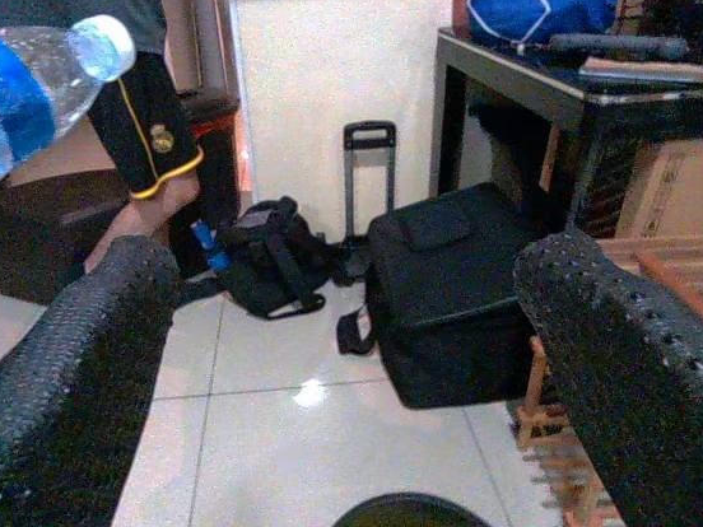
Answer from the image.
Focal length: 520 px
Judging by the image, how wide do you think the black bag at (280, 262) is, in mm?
~256 mm

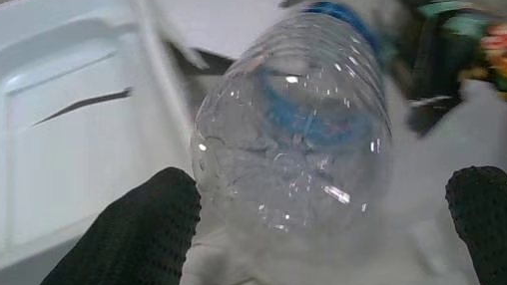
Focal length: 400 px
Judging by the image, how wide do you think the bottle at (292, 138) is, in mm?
~58 mm

